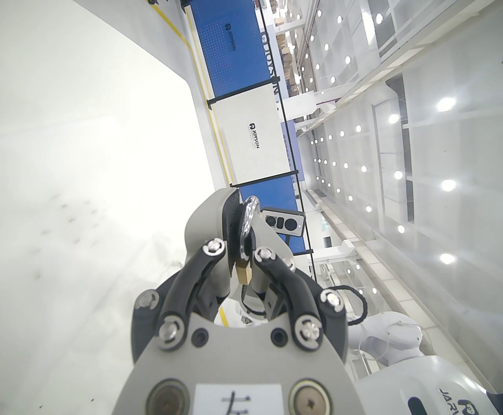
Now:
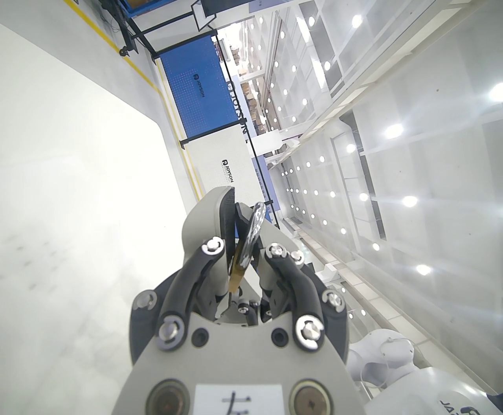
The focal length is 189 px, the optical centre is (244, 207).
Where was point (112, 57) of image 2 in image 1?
[142, 6]
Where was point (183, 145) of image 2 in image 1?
[210, 105]
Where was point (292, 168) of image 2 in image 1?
[323, 137]
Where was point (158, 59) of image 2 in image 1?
[188, 7]
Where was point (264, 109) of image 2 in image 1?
[300, 66]
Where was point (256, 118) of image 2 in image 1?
[289, 77]
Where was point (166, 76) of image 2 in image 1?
[196, 26]
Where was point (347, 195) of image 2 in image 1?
[381, 171]
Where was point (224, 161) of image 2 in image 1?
[252, 125]
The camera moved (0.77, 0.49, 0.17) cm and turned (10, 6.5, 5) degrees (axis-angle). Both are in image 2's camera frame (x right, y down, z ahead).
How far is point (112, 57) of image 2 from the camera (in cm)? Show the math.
In image 1: (142, 6)
Lens distortion: too large to triangulate
Estimated depth ≈ 174.8 cm
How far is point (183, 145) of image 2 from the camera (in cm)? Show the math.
In image 1: (210, 105)
Lens distortion: small
With the camera's turn undone = (210, 105) rotated by (-10, -6.5, -5) degrees = (184, 146)
Disparity in x = 184 − 183 = 1 px, too small to triangulate
Estimated depth ≈ 287.0 cm
